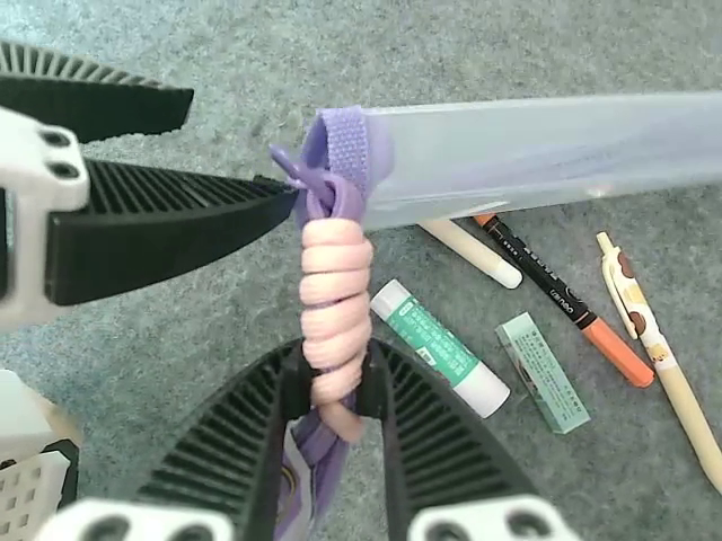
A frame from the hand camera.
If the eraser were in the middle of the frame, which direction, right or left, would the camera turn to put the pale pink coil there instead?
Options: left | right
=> left
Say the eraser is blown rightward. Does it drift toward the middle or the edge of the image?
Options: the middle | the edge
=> the edge
